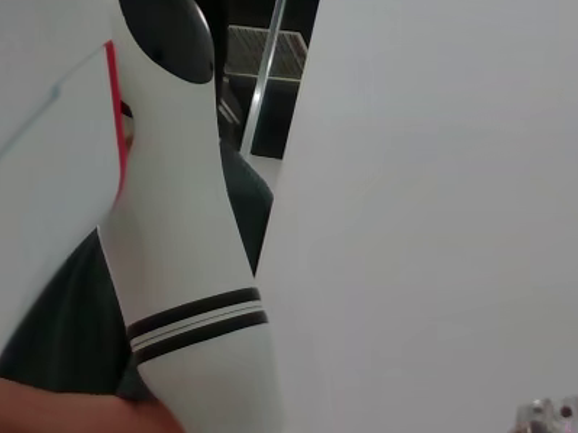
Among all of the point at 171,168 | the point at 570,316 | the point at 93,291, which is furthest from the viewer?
the point at 93,291

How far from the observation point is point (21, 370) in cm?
87.9

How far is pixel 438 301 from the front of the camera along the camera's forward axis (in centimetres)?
76.6

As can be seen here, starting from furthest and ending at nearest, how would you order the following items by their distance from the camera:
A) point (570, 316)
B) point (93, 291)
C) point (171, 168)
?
point (93, 291) > point (570, 316) > point (171, 168)

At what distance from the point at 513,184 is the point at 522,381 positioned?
17.8cm

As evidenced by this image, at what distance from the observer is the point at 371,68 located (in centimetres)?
84.7

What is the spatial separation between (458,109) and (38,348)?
18.45 inches

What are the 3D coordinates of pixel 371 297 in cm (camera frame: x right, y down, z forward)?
(7.4, 7.3, 78.1)

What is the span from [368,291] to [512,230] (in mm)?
139

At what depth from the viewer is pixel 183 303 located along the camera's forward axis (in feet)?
1.38

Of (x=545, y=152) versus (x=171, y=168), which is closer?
(x=171, y=168)

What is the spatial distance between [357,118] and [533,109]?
0.17m

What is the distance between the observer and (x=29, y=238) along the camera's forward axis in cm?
32.2

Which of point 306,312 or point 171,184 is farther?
point 306,312

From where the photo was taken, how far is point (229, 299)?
426 millimetres

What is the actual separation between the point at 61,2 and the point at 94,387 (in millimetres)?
625

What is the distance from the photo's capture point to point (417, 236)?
789 millimetres

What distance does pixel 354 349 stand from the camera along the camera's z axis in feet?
2.53

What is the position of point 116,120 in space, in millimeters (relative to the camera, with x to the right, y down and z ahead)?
(-71, -39, 370)

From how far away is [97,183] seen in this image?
366 mm

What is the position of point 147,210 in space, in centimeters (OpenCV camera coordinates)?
(-6.7, -0.3, 42.2)

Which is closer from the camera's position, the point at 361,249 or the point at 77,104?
the point at 77,104

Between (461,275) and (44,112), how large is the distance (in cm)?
52.4
